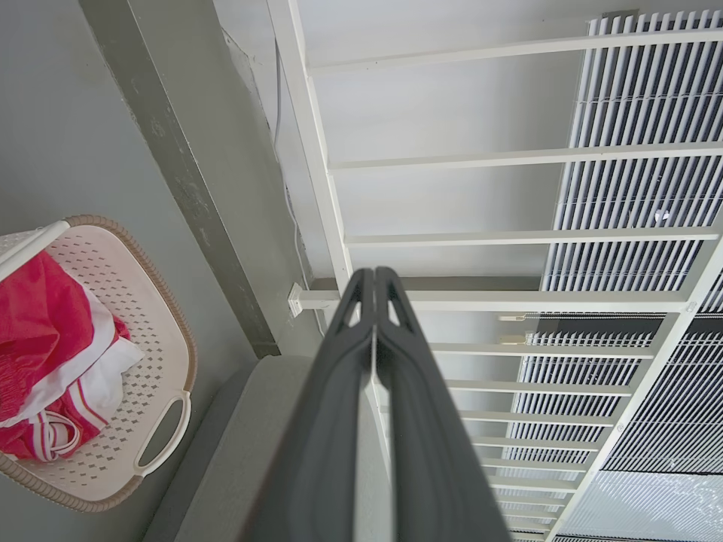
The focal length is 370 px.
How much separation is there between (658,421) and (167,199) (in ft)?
5.799

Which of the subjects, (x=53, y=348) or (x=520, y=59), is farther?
(x=520, y=59)

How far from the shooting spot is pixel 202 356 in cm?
76.2

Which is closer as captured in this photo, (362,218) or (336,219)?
(336,219)

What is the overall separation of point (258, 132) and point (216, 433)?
0.656 m

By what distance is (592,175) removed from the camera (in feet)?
2.676

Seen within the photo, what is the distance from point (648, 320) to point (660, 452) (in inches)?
31.98

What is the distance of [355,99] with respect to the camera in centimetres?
89.9

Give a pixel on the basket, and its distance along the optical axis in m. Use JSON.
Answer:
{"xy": [134, 362], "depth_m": 0.519}

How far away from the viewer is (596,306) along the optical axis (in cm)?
90.1

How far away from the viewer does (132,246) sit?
41.2 cm

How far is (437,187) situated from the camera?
3.395ft

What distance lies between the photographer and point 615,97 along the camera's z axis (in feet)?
2.374

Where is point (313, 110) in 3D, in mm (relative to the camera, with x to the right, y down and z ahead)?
(-90, -305, 681)

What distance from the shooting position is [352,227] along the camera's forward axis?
3.812ft

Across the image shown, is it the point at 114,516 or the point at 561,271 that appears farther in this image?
the point at 561,271

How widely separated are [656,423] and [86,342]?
70.45 inches

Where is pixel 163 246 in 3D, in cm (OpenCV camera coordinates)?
(-35.7, -4.5, 65.2)
